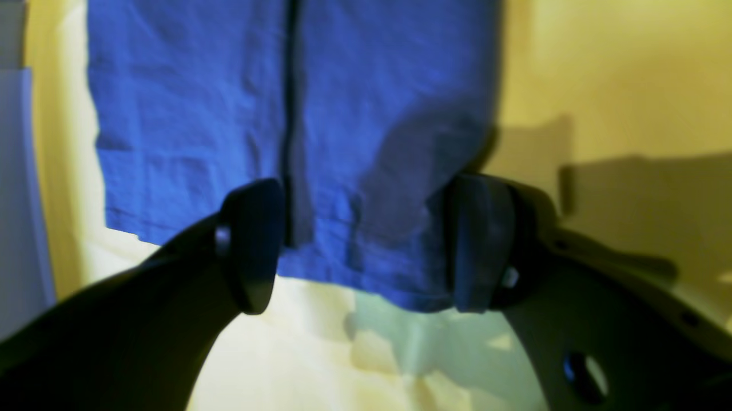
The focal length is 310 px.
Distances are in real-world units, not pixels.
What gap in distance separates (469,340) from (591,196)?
0.065 metres

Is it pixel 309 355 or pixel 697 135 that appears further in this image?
pixel 309 355

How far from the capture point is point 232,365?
0.187 m

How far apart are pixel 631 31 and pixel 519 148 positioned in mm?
39

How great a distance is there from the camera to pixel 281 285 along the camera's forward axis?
0.153m

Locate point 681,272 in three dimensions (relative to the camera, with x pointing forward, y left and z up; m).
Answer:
(0.086, -0.087, -0.018)

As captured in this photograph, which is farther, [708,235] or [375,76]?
[375,76]

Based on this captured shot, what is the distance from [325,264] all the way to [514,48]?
10.4cm

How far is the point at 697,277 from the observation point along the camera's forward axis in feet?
0.277

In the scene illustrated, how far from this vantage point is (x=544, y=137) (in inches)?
3.70

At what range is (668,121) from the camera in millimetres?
81

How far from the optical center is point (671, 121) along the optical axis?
0.080m

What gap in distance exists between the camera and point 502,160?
101 millimetres

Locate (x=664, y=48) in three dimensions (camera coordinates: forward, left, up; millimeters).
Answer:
(78, -75, 41)

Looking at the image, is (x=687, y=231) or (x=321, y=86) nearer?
(x=687, y=231)

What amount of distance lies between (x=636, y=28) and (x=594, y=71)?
1.3 centimetres

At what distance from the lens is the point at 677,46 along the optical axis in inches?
3.03
